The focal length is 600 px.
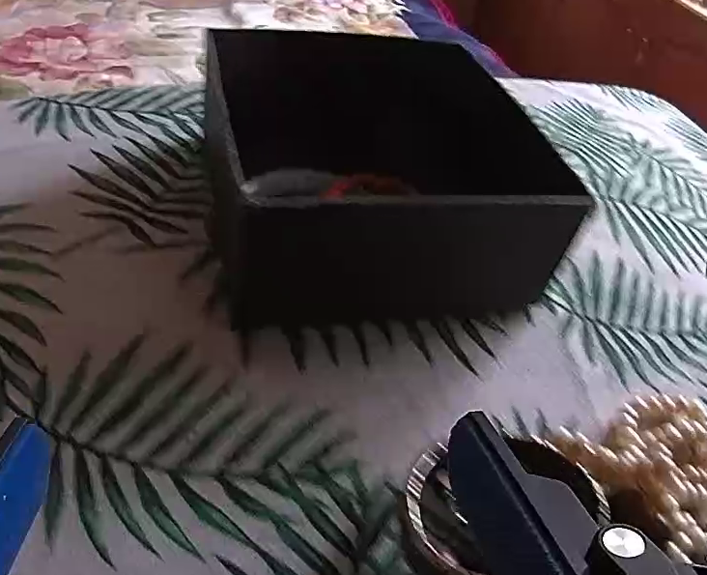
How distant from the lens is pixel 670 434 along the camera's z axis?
0.190 metres

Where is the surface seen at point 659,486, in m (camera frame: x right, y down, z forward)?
(0.102, 0.064, 0.169)

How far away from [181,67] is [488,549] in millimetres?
964

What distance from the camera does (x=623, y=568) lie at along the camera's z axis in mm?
70

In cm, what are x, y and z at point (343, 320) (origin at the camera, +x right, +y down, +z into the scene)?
(-0.3, 1.1, 20.8)

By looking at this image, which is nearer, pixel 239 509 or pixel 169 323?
pixel 239 509

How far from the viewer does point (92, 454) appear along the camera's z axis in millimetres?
156

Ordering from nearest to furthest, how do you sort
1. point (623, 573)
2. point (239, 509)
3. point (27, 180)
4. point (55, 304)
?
point (623, 573), point (239, 509), point (55, 304), point (27, 180)

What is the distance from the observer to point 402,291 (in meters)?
0.205

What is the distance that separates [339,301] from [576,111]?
285 mm

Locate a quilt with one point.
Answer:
(20, 34)

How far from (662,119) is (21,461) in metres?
0.490

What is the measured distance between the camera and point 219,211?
0.215 metres

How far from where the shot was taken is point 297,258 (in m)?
0.179

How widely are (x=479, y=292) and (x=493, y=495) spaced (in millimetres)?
131

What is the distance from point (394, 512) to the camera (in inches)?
6.55

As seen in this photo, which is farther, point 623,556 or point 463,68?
point 463,68

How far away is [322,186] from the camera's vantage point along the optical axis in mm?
243
